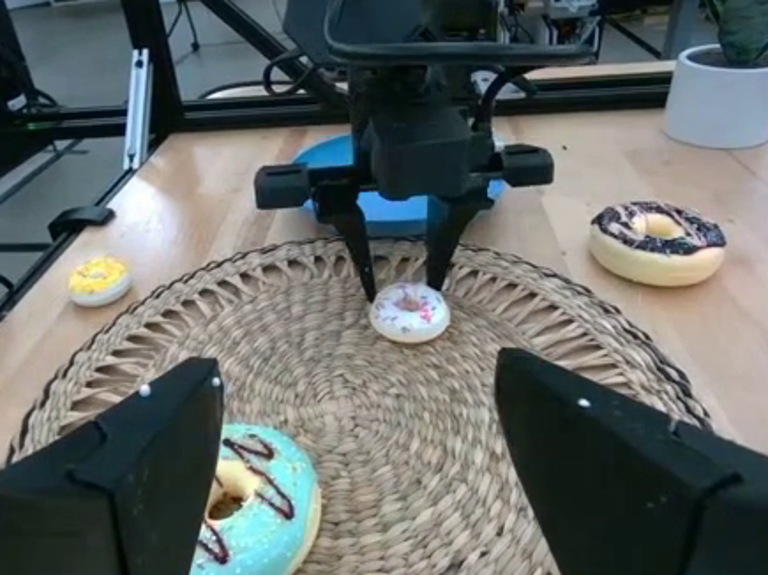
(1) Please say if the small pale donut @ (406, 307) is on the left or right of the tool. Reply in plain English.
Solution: The side of the gripper that the small pale donut @ (406, 307) is on is the right.
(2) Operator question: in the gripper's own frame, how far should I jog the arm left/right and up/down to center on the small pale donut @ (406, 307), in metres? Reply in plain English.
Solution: To center the small pale donut @ (406, 307) on the tool axis, the gripper moves 0.048 metres right and 0.085 metres down.
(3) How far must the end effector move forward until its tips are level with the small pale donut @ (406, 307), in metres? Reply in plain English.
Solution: The forward distance from the fingertips along the gripper's pointing direction to the small pale donut @ (406, 307) is 0.230 metres.
